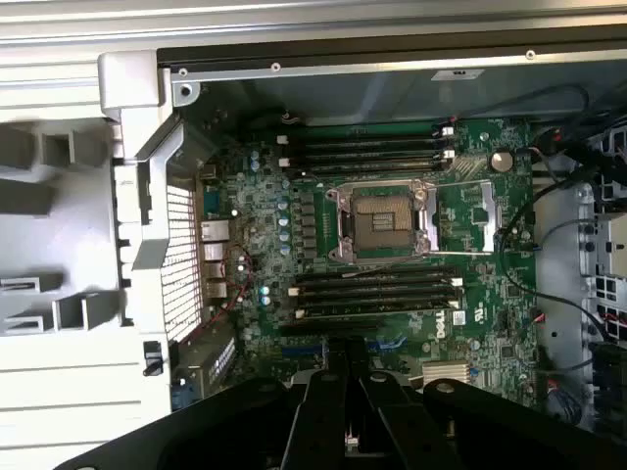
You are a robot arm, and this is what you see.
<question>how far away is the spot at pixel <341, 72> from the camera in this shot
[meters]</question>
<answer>0.208</answer>
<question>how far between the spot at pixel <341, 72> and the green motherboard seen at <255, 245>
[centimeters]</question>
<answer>19.4</answer>
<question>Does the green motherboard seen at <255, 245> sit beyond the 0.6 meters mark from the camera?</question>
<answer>no</answer>
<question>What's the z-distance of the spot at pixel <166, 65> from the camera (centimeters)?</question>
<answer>20.7</answer>
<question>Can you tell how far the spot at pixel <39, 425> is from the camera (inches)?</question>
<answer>15.1</answer>
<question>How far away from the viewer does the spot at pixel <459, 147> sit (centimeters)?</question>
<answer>36.1</answer>
